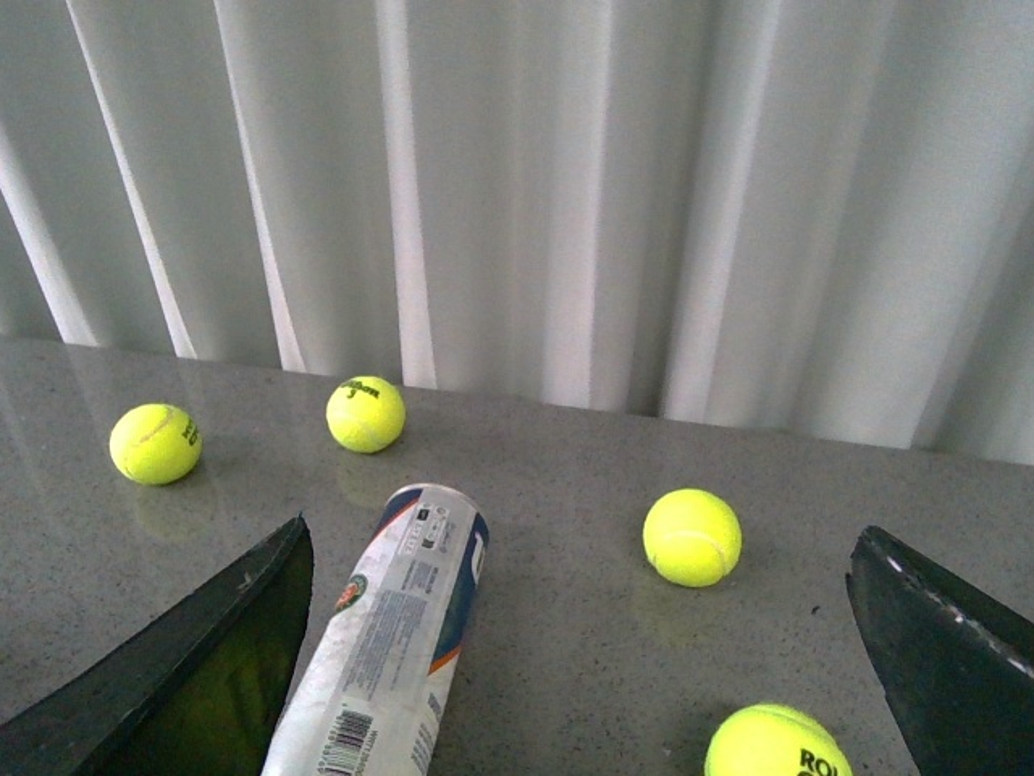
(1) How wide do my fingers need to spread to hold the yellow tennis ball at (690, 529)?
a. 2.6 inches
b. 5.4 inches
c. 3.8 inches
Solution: a
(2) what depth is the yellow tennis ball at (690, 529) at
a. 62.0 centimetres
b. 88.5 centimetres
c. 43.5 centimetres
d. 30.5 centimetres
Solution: c
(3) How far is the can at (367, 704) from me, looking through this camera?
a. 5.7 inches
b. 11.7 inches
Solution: b
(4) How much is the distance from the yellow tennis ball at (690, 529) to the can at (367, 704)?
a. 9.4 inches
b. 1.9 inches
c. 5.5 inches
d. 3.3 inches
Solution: a
